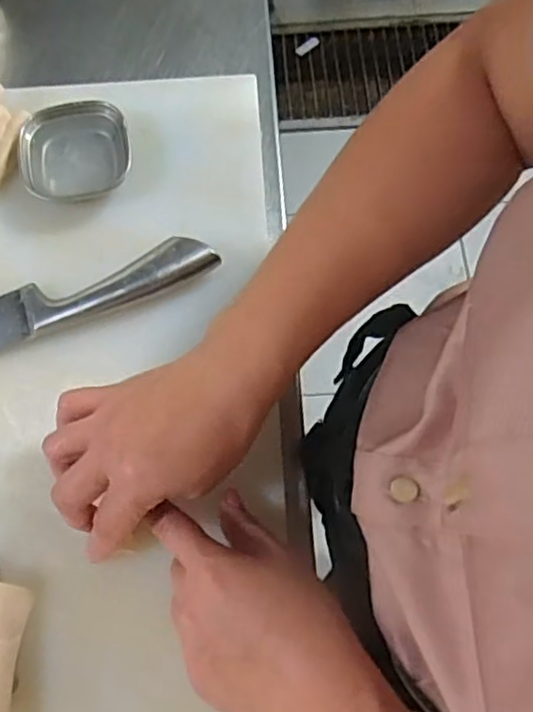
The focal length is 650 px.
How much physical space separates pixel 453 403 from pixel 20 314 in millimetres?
277

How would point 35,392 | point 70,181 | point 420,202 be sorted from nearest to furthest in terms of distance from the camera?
point 420,202
point 35,392
point 70,181

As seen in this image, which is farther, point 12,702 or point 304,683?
point 12,702

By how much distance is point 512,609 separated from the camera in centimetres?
20.9

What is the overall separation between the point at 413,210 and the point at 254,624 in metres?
0.21

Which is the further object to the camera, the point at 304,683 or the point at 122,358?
the point at 122,358

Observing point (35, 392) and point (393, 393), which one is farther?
point (35, 392)

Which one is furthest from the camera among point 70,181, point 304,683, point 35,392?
point 70,181

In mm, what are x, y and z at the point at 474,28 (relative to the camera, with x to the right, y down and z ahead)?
(92, -152, 318)

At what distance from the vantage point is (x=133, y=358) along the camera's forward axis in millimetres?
429

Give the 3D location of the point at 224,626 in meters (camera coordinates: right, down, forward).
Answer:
(-0.023, 0.130, 0.320)

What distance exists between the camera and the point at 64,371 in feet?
1.37

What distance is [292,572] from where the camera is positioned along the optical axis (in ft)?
1.08

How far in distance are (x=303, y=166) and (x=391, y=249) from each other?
4.425 ft

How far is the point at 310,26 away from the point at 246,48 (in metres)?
1.33

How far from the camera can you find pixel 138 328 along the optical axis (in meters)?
0.43

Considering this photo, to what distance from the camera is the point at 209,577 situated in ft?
1.07

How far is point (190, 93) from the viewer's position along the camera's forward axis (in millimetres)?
491

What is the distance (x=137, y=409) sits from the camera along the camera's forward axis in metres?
0.34

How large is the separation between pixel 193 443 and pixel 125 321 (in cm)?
13.2

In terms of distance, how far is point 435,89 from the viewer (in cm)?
33.2

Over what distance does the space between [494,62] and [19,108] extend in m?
0.33

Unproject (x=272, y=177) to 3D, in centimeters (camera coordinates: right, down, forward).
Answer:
(0.0, -13.4, 49.0)
